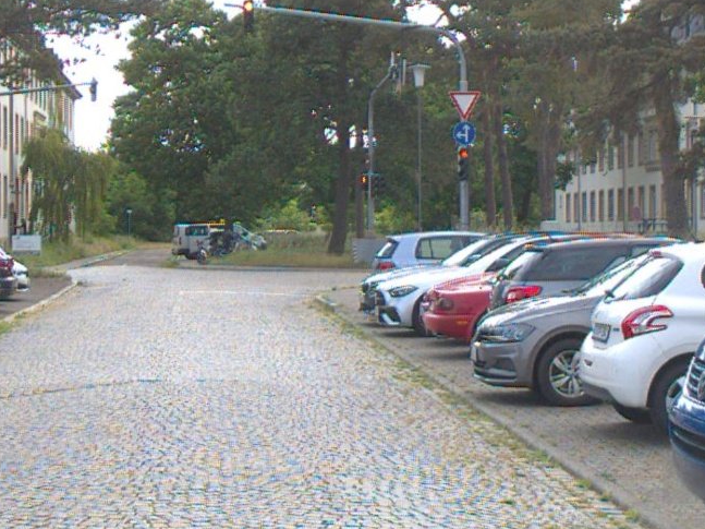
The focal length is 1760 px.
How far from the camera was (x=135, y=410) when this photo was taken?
48.3ft

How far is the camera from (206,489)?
34.0 ft

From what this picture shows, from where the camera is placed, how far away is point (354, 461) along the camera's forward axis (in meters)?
11.7

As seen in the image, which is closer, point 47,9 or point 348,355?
point 348,355

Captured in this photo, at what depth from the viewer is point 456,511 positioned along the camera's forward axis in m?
10.0

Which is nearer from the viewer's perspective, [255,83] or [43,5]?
[43,5]

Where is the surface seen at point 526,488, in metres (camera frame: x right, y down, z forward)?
(1.09, 1.34, 11.17)

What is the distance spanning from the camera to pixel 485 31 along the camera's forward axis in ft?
214

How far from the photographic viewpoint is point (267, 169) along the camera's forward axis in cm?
7689

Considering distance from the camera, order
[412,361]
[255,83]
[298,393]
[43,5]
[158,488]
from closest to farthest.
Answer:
[158,488], [298,393], [412,361], [43,5], [255,83]

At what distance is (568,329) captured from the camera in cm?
1657

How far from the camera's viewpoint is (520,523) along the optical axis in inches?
382

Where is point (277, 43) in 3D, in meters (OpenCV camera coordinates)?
(-3.11, -8.76, 72.82)

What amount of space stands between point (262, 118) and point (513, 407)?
58.9 meters

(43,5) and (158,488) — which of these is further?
(43,5)

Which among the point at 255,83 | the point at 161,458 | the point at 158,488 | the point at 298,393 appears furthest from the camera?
the point at 255,83

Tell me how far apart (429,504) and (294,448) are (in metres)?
2.49

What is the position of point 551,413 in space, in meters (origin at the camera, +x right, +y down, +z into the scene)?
(1.74, 1.24, 15.60)

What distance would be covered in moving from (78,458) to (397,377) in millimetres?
7801

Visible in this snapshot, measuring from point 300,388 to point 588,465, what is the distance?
5.44 metres

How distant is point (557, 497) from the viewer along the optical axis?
10.9m

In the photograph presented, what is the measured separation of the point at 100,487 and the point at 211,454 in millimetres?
1672

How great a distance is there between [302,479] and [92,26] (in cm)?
3847
